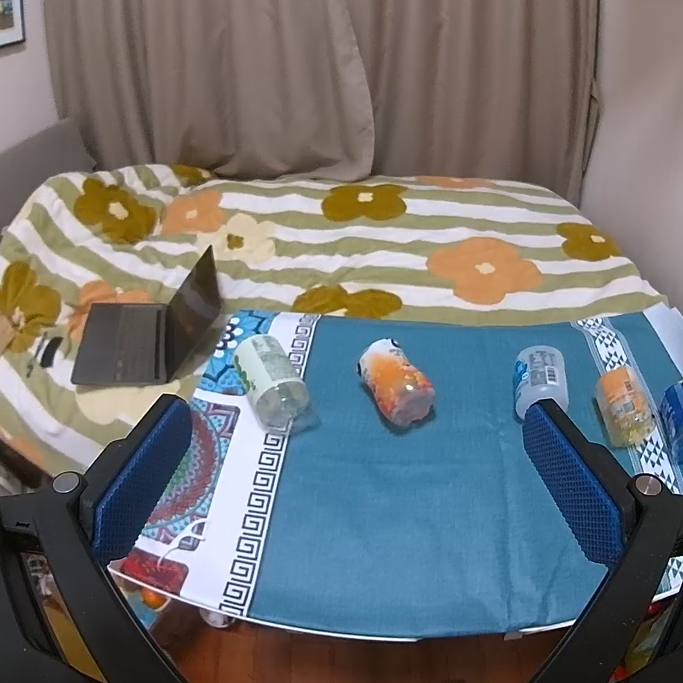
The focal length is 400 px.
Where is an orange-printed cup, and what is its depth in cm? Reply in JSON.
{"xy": [403, 392], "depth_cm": 39.0}
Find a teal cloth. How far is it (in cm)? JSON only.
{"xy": [431, 528], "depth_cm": 31.5}
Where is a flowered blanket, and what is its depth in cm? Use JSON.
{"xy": [396, 247], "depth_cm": 104.7}
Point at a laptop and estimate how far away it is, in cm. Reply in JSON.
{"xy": [132, 343], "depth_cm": 76.5}
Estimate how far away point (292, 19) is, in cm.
111.7
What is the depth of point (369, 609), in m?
0.252
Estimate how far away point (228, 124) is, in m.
1.434
